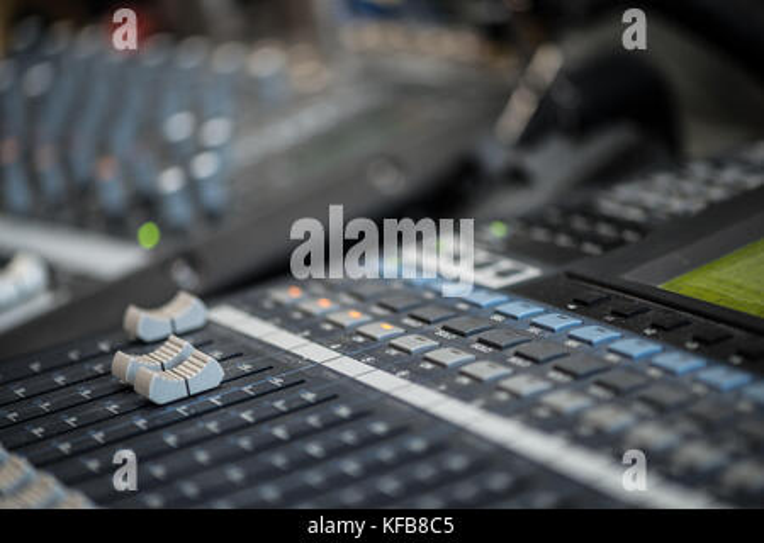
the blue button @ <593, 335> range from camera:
16.3 inches
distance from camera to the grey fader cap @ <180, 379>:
16.3 inches
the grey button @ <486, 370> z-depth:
15.8 inches
